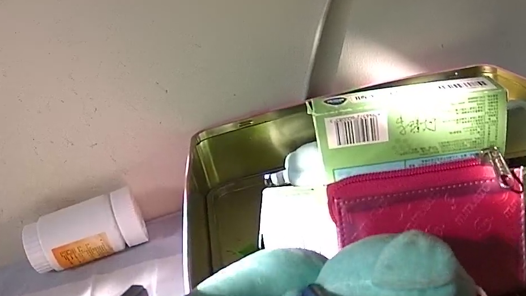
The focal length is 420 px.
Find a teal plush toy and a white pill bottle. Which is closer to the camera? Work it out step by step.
Teal plush toy: pixel (393, 268), depth ≈ 12.4 cm
White pill bottle: pixel (83, 234), depth ≈ 33.1 cm
Comparison: 12.4 < 33.1
Answer: teal plush toy
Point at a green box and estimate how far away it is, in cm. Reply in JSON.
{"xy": [410, 127], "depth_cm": 22.9}
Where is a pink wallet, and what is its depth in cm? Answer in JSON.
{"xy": [427, 218], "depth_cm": 17.8}
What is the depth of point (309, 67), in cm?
35.2
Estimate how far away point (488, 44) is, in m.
0.368
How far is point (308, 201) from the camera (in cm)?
25.0
